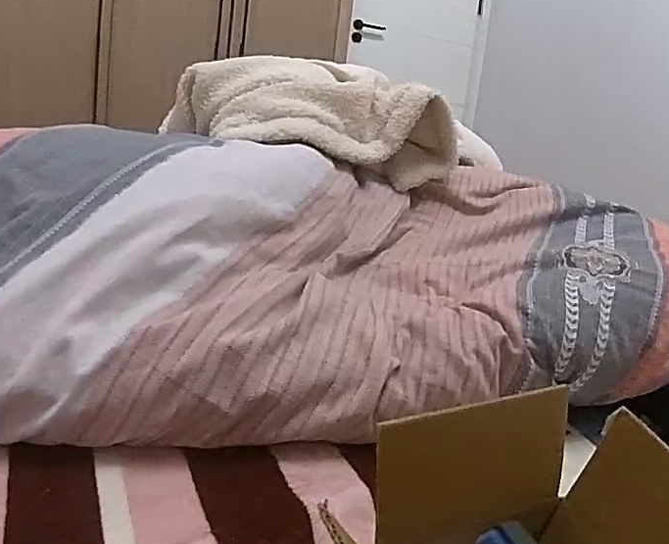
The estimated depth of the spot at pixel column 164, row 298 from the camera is 19.8 inches.
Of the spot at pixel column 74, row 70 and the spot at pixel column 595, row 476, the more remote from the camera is the spot at pixel column 74, row 70.
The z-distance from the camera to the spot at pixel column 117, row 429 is 17.7 inches.
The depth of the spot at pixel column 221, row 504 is 16.8 inches.
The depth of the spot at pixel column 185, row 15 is 74.5 inches.
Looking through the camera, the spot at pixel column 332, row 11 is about 82.4 inches away.
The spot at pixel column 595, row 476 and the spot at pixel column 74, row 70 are 77.7 inches apart.
